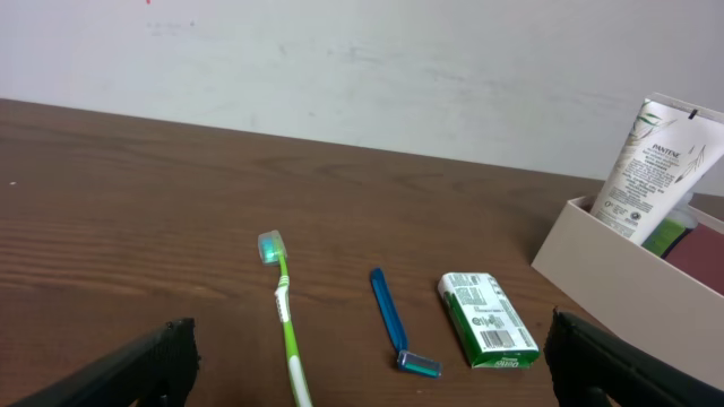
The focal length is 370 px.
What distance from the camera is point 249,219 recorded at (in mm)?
396

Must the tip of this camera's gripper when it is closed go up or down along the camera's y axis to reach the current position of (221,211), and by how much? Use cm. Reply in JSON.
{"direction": "up", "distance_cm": 2.6}

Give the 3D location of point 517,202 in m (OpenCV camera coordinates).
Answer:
(0.235, -0.003, 0.565)

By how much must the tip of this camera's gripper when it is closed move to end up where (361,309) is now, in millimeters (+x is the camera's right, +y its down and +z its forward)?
(-2, 58, 227)

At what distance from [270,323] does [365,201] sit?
0.737ft

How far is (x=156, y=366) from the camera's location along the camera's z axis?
7.7cm

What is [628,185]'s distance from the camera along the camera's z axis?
33.0 centimetres

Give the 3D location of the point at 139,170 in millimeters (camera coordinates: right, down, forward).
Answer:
(-267, -41, 433)

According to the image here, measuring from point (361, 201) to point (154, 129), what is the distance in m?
0.320

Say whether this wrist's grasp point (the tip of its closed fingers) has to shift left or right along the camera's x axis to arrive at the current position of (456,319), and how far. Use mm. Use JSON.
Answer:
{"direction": "right", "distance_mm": 80}

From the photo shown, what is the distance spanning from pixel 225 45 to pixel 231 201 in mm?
241

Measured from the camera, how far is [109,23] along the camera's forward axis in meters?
0.478

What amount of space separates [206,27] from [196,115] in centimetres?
13.1

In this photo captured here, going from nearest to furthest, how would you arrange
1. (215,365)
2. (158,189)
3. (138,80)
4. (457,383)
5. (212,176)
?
(215,365) → (457,383) → (158,189) → (212,176) → (138,80)

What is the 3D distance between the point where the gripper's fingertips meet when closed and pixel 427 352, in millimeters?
226

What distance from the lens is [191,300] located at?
29.3 centimetres

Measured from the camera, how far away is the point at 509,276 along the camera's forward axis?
0.406 meters

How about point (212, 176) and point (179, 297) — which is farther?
point (212, 176)

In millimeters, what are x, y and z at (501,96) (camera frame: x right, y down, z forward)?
(225, -178, 602)

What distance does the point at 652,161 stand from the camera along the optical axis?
31.7 cm

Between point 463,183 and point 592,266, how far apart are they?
0.254 m

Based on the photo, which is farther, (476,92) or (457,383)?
(476,92)

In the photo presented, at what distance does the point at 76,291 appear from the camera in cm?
27.8

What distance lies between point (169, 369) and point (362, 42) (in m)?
0.524

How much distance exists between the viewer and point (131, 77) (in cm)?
51.8

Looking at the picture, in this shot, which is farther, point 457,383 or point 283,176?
point 283,176

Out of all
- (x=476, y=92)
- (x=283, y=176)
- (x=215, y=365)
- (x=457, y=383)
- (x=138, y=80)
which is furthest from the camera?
(x=476, y=92)
